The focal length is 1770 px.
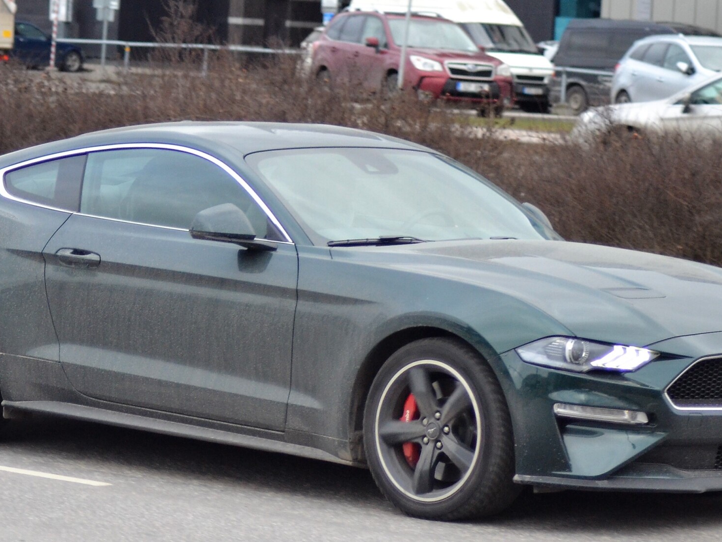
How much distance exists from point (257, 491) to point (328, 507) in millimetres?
418

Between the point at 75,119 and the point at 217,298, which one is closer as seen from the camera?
the point at 217,298

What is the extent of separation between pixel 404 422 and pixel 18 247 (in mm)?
2107

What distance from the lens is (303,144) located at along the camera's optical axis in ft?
25.4

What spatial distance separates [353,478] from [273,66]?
9255 millimetres

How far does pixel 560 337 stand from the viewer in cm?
641

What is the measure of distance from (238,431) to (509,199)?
187cm

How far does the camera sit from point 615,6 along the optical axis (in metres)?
55.2

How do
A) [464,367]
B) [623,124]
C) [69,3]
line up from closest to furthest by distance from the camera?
[464,367]
[623,124]
[69,3]

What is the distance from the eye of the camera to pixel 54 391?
764 cm

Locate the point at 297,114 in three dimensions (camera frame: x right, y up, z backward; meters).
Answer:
(-0.57, 1.40, -15.86)

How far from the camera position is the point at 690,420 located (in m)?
6.41

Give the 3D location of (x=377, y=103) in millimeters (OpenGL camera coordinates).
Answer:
(146, 1487, -15775)

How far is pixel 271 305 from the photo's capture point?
7043 millimetres

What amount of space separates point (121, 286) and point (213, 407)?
697 mm

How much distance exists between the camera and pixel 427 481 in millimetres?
6707

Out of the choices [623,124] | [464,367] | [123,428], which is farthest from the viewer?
[623,124]

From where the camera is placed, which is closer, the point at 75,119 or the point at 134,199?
the point at 134,199

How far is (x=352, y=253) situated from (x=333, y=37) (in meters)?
25.8

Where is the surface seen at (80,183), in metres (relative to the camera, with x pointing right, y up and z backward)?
(-1.25, 0.39, -7.87)

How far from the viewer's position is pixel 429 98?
1599 centimetres

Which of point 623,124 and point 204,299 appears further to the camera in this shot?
point 623,124

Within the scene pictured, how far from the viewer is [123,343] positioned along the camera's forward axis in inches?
293
